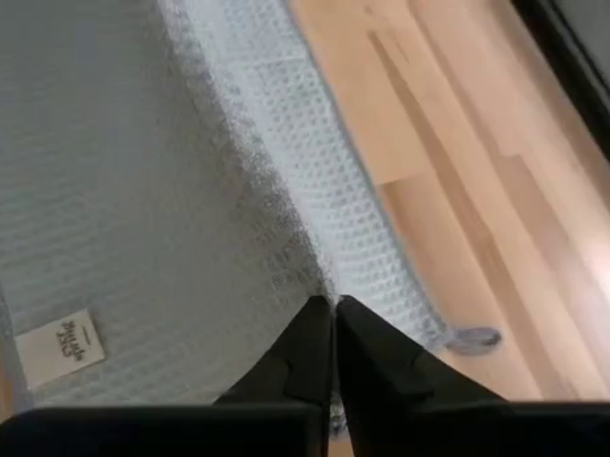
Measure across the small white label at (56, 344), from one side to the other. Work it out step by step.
Actual size: about 2.4 cm
Opposite edges: (48, 324), (68, 374)
Size in the image = sqrt((68 - 48)^2 + (374 - 324)^2) = 54 px
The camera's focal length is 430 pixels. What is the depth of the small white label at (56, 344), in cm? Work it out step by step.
Depth = focal length * actual size / size in the image = 430 * 2.4 / 54 = 19.1 cm
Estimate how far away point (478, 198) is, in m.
0.27
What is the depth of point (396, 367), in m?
0.07
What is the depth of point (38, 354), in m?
0.19
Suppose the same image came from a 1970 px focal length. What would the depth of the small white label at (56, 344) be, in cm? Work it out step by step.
Depth = focal length * actual size / size in the image = 1970 * 2.4 / 54 = 87.6 cm
